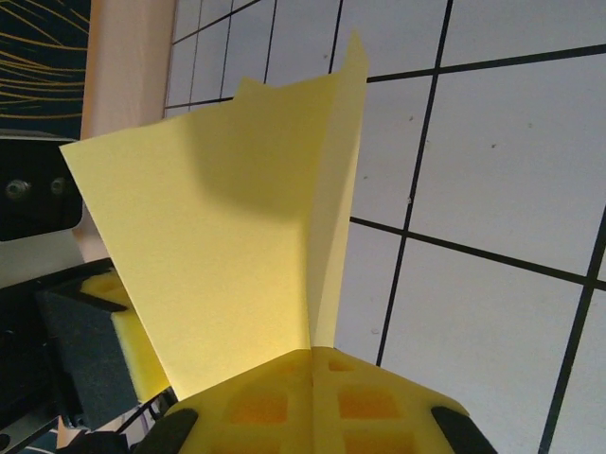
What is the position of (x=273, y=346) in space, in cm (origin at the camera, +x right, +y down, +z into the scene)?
(-0.9, 3.7, 12.0)

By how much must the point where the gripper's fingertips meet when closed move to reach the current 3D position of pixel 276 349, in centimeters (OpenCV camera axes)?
(-1.1, 0.4, 2.7)

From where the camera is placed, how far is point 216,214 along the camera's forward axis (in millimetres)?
108

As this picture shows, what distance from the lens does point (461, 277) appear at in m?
0.208

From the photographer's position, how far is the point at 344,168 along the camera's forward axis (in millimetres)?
121

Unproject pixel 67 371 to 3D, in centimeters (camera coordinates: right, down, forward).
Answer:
(-9.3, 5.5, 14.6)

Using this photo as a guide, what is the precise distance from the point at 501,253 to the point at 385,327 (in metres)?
0.090

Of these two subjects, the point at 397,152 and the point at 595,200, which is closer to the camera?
the point at 595,200

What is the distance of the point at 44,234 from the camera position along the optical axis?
162mm

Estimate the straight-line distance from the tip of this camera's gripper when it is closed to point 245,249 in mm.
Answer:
40

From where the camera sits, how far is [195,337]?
4.88 inches

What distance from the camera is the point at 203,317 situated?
0.398 feet

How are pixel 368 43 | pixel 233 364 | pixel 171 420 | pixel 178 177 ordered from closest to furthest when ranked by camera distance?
pixel 171 420 → pixel 178 177 → pixel 233 364 → pixel 368 43

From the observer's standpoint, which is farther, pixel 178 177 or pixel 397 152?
pixel 397 152

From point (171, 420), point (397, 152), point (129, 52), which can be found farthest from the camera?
point (129, 52)

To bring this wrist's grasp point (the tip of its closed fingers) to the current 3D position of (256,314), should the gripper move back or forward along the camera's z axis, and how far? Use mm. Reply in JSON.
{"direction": "forward", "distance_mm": 25}

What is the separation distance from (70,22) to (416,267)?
2.128 feet

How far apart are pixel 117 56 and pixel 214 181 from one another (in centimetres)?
65.0

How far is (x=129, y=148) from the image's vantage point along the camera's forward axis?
0.101 meters

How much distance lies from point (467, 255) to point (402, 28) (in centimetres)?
15.4

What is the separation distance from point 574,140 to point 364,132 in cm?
13.1

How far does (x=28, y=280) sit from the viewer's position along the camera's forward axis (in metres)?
0.148

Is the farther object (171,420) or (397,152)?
(397,152)

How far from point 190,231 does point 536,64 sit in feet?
0.598

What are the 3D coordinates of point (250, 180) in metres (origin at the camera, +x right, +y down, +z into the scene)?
(-0.015, -0.014, 0.105)

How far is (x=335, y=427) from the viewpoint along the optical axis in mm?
58

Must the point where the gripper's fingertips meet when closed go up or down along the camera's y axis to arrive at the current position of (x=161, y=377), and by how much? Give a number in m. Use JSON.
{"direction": "down", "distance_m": 0.020}
